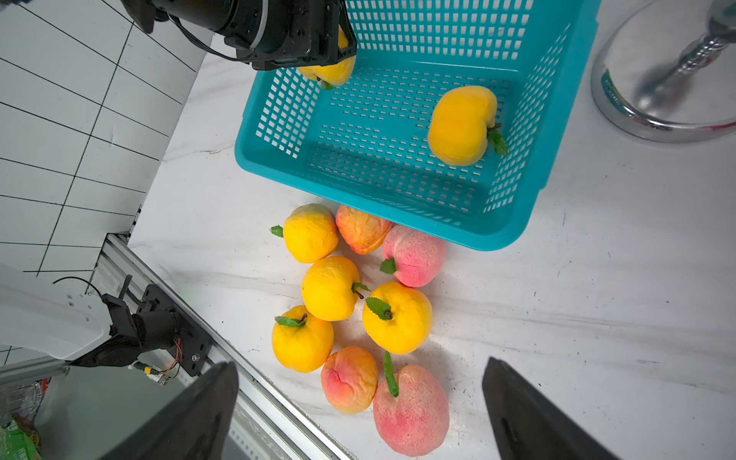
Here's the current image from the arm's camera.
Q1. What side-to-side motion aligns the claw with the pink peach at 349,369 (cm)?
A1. Maybe 1.3 cm to the left.

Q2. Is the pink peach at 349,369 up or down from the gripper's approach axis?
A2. Shift down.

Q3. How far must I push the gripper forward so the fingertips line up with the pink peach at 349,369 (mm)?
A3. Still 136 mm.

